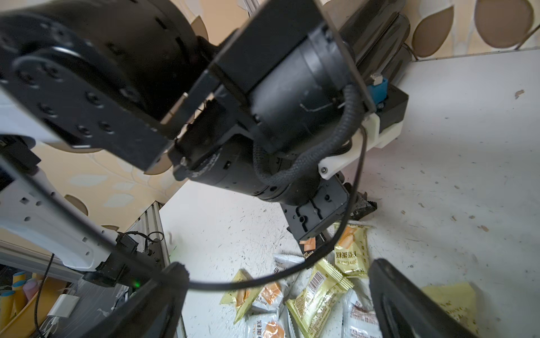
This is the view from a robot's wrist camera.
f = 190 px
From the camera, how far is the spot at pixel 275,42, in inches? 3.1 inches
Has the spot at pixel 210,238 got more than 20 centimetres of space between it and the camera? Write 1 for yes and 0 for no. 1
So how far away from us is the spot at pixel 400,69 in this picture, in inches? 16.1 inches
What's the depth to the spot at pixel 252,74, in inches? 3.4 inches
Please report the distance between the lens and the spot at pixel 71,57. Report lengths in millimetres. 77 millimetres
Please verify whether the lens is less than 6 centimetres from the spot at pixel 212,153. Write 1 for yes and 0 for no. 0
